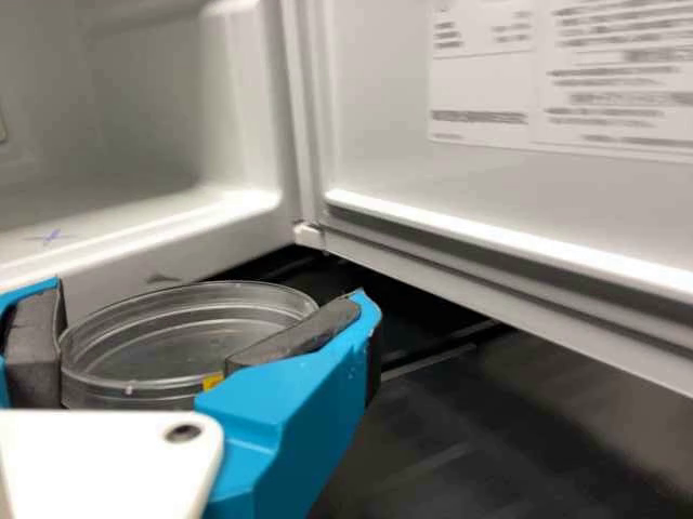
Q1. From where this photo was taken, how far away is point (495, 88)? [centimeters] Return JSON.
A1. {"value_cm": 20.0}

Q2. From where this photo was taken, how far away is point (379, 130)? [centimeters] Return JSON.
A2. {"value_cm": 26.4}

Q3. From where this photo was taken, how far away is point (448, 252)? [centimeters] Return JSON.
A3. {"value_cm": 24.2}

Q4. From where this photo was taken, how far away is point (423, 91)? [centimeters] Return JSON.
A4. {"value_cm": 23.1}

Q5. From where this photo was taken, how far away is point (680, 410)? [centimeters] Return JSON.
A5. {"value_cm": 22.1}

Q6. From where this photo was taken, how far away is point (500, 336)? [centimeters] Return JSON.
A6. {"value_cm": 29.0}

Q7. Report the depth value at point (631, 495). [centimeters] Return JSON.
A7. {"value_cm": 18.3}

